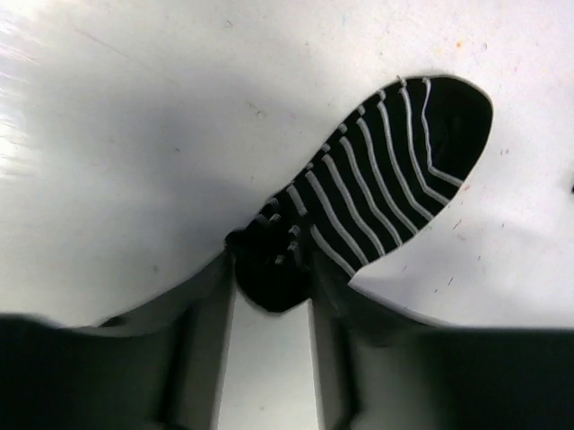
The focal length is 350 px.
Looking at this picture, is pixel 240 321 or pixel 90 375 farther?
pixel 240 321

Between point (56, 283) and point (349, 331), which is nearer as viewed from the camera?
point (349, 331)

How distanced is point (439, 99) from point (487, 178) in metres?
0.088

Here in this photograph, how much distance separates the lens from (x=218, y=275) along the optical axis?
0.112 meters

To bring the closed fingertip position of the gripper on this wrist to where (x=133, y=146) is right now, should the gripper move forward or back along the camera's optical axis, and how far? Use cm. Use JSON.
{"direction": "back", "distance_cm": 2.5}

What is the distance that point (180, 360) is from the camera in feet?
0.245

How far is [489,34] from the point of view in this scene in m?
0.188

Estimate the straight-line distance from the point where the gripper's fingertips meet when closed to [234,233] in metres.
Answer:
0.022

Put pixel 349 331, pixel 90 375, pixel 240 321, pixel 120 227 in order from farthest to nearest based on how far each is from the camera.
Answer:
pixel 240 321
pixel 120 227
pixel 349 331
pixel 90 375

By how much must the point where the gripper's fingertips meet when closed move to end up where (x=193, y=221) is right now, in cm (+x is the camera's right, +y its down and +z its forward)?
(-3.3, -1.6, -0.2)

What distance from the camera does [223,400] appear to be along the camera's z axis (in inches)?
7.79

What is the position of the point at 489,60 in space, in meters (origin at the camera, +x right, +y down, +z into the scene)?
(0.115, -0.089, 0.196)

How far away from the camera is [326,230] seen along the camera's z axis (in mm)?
183

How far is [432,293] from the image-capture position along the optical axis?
26.4cm

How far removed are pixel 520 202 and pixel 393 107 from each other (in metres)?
0.175

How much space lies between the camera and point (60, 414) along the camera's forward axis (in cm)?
4.1

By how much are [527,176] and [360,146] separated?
0.177 metres

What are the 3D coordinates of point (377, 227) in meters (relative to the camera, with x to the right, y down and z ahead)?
(0.052, 0.006, 0.198)

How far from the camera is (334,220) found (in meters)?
0.183

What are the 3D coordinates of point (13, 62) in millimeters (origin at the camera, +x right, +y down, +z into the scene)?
(-79, -45, 101)

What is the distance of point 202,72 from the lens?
12.6 cm

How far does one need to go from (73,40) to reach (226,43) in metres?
0.049

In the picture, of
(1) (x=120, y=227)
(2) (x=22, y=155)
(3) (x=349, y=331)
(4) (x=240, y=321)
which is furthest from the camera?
(4) (x=240, y=321)

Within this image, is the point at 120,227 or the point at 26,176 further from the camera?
the point at 120,227

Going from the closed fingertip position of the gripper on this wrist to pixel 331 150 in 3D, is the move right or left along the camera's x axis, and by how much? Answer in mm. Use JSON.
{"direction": "right", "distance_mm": 28}

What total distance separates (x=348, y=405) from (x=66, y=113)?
116 mm

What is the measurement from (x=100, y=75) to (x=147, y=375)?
0.097 metres
